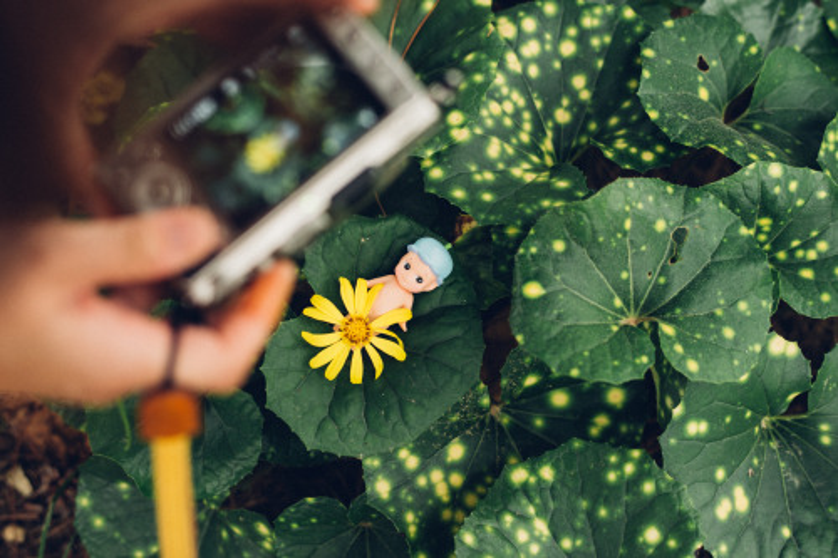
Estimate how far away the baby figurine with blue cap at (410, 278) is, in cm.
59.9
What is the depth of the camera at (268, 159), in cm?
50.1
